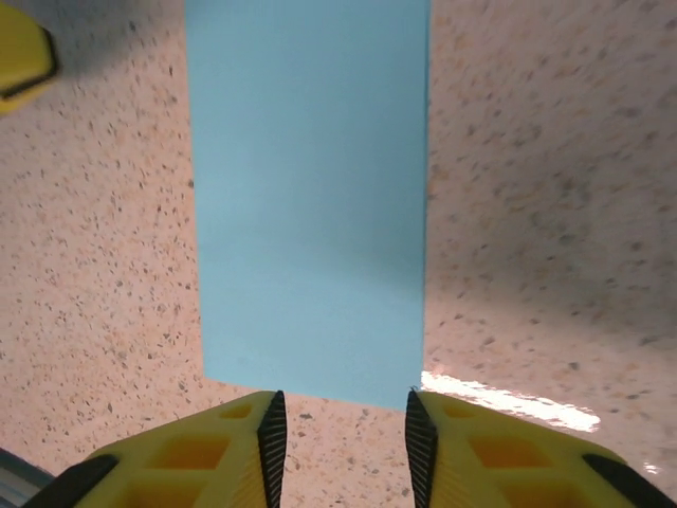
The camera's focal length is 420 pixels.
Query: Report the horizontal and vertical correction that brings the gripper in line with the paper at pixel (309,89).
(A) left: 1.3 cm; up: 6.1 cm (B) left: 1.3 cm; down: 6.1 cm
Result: A
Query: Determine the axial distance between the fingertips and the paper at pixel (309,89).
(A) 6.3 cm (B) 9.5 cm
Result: B
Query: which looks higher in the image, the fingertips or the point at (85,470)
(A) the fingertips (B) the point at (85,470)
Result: A
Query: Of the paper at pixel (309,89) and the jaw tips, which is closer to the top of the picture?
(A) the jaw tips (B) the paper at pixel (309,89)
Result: B
